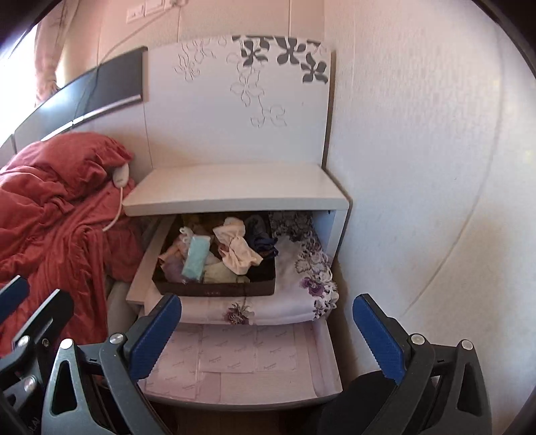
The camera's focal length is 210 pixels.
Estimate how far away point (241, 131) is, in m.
0.53
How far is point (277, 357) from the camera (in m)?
0.46
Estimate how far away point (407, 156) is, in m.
0.25
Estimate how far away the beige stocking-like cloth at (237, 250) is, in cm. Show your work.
Real size ≈ 11.4 cm
Edge pixels: (223, 224), (248, 270)
Apparent size = sqrt((248 - 223)^2 + (270 - 224)^2) = 52 px
Depth = focal length * real size / apparent size = 210 * 11.4 / 52 = 46.0 cm
